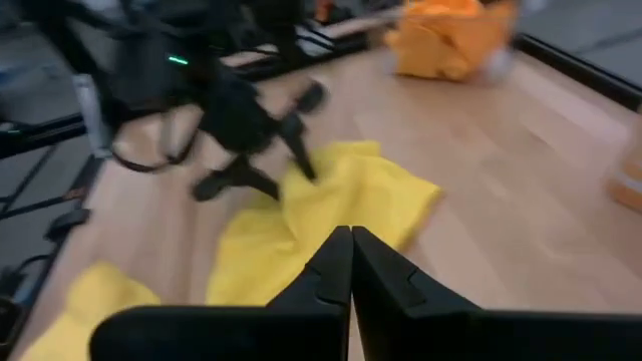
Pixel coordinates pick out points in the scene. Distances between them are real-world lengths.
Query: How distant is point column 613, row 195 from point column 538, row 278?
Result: 123 mm
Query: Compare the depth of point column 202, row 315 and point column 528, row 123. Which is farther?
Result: point column 528, row 123
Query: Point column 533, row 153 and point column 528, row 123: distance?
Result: 56 mm
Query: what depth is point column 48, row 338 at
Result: 248 mm
